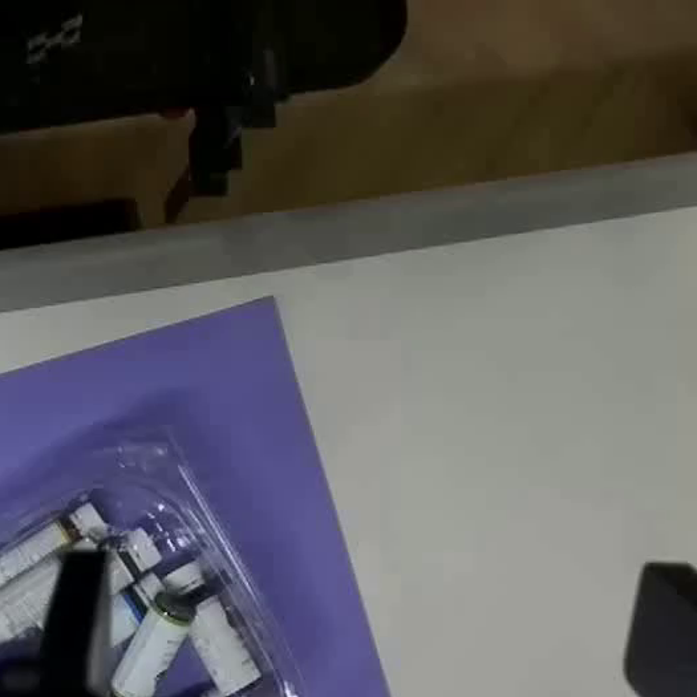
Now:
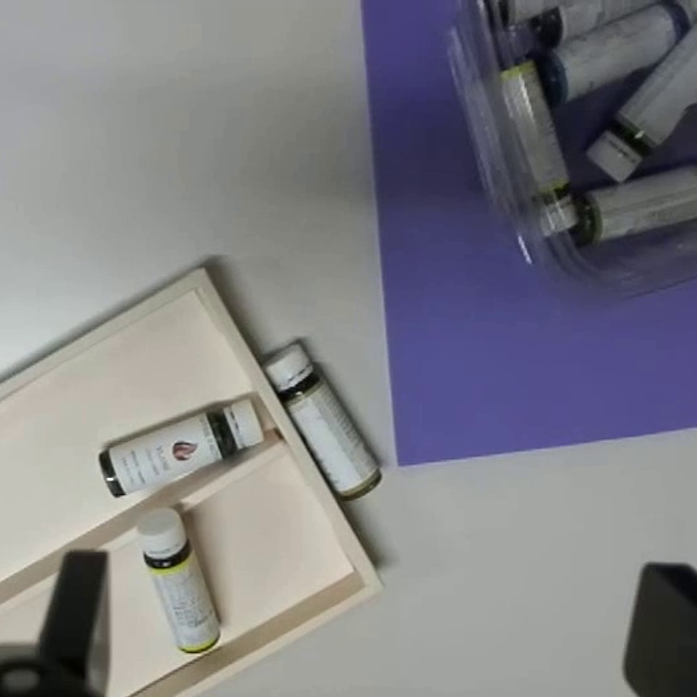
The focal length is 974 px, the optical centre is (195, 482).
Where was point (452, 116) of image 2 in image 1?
out of view
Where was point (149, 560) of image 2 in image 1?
out of view
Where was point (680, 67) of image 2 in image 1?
[140, 650]
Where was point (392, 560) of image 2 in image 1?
out of view
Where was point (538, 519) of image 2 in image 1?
out of view
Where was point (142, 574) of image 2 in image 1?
out of view
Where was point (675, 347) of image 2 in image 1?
out of view
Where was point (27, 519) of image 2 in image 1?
out of view
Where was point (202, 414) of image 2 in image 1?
out of view
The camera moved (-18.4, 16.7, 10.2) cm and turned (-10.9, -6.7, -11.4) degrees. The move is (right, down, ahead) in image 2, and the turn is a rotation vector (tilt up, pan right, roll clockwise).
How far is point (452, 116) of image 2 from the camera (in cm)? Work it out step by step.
In image 1: out of view, so can't triangulate
Depth: about 45.2 cm
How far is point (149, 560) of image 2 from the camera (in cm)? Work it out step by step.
In image 1: out of view, so can't triangulate
Depth: about 45.6 cm
